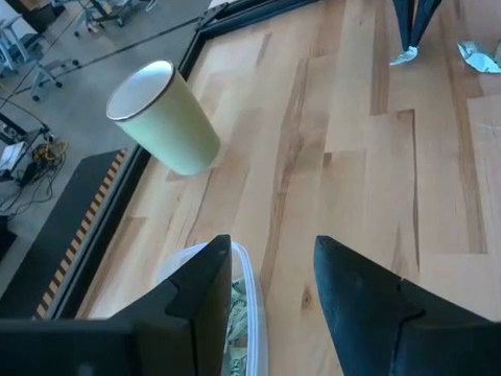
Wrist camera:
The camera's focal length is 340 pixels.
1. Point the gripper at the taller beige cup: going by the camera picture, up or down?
up
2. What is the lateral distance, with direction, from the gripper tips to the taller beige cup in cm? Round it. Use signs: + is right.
-10
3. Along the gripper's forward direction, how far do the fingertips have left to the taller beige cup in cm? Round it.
27
